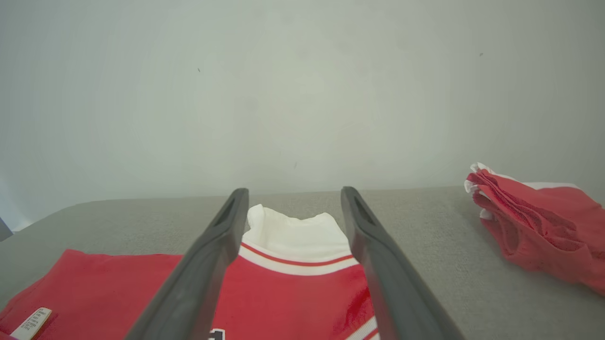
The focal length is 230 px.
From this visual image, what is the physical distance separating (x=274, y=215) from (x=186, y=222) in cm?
16.6

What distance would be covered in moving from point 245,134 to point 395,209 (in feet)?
1.286

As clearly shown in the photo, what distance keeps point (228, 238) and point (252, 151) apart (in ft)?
1.706

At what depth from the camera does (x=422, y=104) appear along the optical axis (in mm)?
477

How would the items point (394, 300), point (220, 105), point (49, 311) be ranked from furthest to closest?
1. point (220, 105)
2. point (49, 311)
3. point (394, 300)

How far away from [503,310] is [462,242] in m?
0.085

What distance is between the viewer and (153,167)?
0.645 meters

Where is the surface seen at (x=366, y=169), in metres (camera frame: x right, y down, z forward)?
(0.152, -0.045, 0.556)

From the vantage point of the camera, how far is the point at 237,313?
8.30 inches

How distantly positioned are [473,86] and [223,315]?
57.2 centimetres

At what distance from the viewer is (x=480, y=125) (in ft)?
1.560

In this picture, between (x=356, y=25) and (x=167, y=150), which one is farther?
(x=167, y=150)

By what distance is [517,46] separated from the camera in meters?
0.408

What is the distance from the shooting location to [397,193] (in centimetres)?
39.7

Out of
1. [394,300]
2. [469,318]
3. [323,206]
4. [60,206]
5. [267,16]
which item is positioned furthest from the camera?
[60,206]

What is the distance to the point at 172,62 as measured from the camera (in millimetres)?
515

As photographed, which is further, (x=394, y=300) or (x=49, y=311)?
(x=49, y=311)

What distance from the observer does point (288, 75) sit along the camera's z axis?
492mm

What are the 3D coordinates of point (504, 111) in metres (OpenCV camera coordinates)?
(0.410, -0.156, 0.457)

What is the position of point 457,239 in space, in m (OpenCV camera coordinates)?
(0.180, 0.060, 0.265)

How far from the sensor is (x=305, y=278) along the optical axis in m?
0.228

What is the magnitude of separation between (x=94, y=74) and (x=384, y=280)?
793mm

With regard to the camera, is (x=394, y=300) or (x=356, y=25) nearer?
(x=394, y=300)
